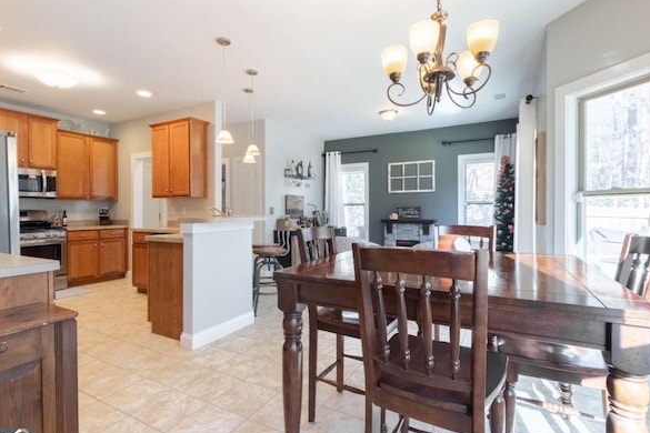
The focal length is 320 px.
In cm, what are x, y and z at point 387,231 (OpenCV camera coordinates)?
(128, 31, 658)

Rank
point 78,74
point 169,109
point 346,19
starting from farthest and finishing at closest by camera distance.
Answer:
point 169,109
point 78,74
point 346,19

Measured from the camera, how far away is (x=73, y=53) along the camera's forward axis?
3117 mm

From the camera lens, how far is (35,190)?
14.7ft

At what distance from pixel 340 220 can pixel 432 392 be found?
597 cm

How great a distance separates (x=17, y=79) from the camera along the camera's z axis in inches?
146

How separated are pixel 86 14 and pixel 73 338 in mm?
2601

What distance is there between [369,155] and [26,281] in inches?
245

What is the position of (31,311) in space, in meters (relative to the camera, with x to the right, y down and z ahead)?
(-1.17, 0.38, 1.24)

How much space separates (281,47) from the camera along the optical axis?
10.1 ft

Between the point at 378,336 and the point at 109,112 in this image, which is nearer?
the point at 378,336

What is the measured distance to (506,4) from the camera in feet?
8.13

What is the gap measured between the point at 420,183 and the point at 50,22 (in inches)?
227

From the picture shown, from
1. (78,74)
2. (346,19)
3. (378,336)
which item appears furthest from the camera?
(78,74)

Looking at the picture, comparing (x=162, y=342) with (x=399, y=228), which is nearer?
(x=162, y=342)

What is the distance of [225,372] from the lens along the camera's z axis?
235 centimetres

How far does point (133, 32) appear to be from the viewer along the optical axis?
277cm

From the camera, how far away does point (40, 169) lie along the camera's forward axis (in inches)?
178

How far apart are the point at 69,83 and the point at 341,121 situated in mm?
3932

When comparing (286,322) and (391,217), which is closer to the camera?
(286,322)

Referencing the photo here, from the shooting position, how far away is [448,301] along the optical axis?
3.75 ft

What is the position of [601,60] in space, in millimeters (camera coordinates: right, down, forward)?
(2062, -1165, 2403)

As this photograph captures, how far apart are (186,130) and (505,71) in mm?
4113
